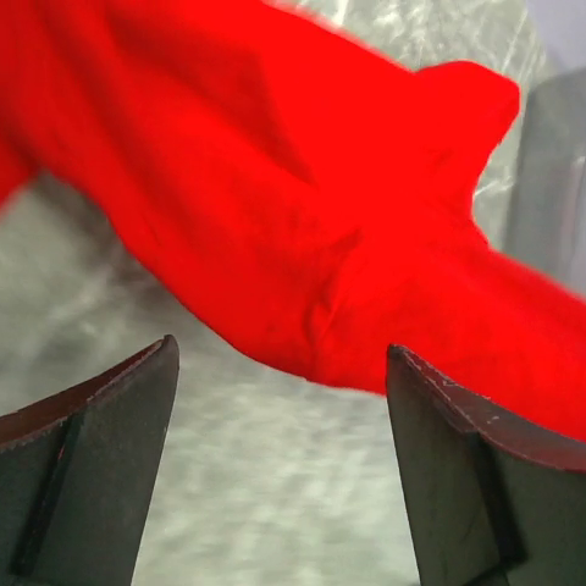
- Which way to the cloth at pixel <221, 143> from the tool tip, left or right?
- Left.
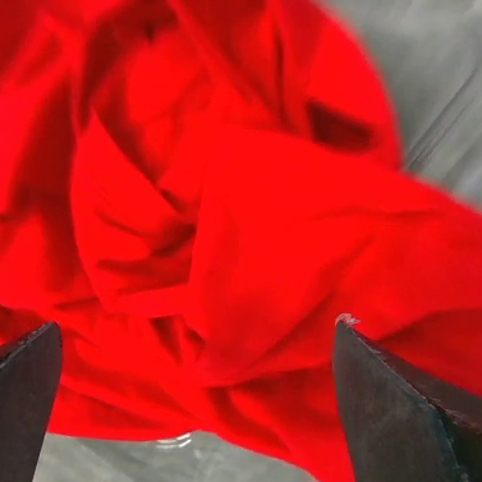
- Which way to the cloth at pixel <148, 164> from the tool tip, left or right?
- Left.
